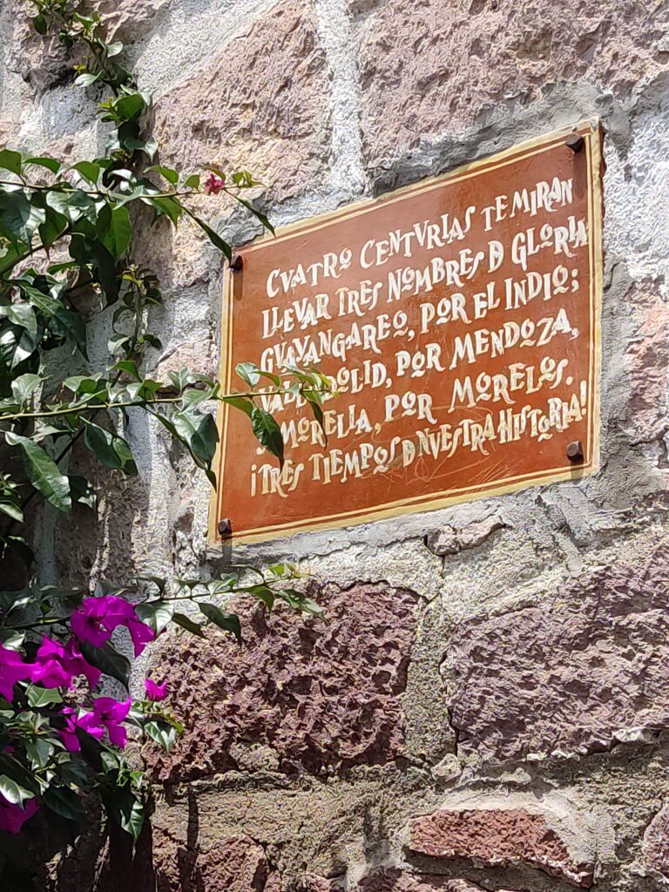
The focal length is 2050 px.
Query: Estimate how far the rectangular plaque @ (x=423, y=342) lies from the green leaf @ (x=267, y=433) in the physical scene. I need it in feet. Leave out the unit.
Result: 0.6
Query: Need to know how long the rectangular plaque @ (x=423, y=342) is before moving on. I need it in feet. Leave out the unit.
Result: 1.5
Query: How long is the rough stone block @ (x=294, y=685), as best you can tell (feet)? Leave out the unit.
Result: 0.8
Query: Length of the straight line joining the rough stone block @ (x=294, y=685) and the magenta flower @ (x=109, y=620) (feet)? Leave out the unit.
Result: 0.6
